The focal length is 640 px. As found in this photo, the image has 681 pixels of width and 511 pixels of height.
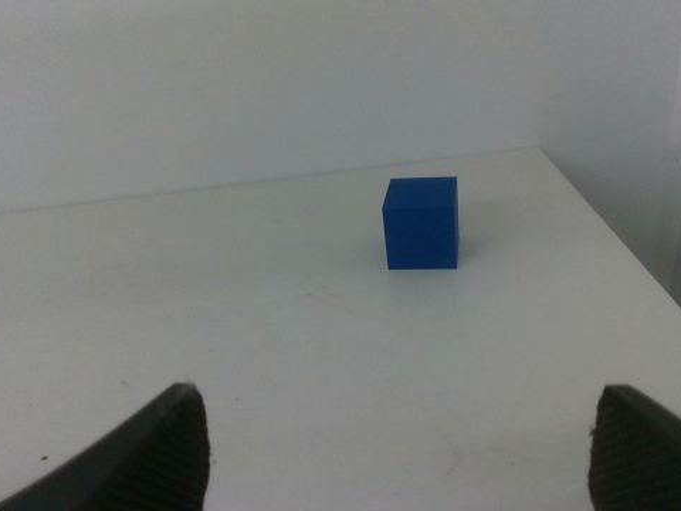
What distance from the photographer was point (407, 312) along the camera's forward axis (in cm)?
41.0

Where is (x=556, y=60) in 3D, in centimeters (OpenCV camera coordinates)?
(20.2, -18.2, 59.5)

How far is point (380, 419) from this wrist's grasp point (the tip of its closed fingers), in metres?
0.216

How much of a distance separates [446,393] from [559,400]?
5.7 cm

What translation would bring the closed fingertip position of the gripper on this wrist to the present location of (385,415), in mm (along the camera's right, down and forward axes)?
(13, 50, 212)

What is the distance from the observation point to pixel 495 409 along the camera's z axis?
32.3 cm

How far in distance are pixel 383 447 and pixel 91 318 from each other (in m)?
0.246

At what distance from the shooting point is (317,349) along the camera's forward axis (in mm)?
387

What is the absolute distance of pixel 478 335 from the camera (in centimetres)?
37.9

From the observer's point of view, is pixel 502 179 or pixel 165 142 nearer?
pixel 502 179

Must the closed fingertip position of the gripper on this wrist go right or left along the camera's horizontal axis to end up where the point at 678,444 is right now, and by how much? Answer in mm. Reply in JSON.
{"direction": "right", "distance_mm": 37}

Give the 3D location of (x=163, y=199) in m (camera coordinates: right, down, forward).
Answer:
(-0.172, -0.055, 0.632)

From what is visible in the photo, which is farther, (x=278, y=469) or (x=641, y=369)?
(x=641, y=369)

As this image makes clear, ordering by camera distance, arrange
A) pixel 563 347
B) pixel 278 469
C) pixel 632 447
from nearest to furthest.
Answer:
pixel 632 447, pixel 278 469, pixel 563 347

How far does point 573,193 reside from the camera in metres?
0.530

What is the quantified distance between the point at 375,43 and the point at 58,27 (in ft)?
0.905

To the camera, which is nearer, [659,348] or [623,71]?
[659,348]

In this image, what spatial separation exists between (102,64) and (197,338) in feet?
1.001

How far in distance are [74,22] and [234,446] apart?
0.421 meters

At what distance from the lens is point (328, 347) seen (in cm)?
38.8

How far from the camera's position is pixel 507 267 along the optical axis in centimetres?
44.1

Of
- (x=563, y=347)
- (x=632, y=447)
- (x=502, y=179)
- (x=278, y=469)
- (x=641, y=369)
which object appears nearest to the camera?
(x=632, y=447)

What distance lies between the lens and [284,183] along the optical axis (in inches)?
24.84

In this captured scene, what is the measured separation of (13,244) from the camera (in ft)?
1.911

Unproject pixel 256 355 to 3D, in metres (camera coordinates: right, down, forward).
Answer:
(-0.051, 0.061, 0.391)

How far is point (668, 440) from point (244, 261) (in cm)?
42.7

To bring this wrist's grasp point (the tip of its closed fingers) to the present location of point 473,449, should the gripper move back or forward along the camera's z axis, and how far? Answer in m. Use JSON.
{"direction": "forward", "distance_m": 0.184}
